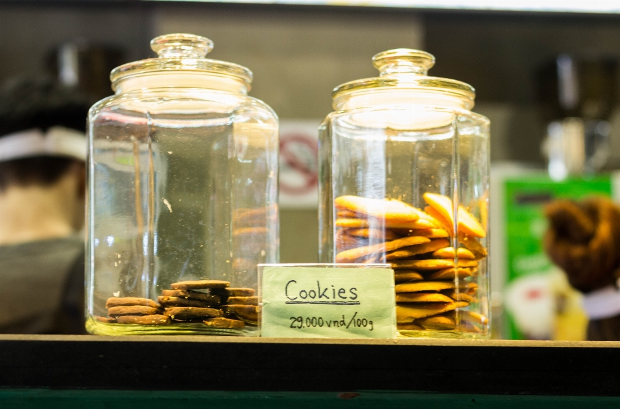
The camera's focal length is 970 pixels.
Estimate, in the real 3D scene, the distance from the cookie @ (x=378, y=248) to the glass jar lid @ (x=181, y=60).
24.8 centimetres.
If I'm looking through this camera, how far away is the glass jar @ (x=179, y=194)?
87.9 centimetres.
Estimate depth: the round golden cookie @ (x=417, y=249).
86.1 centimetres.
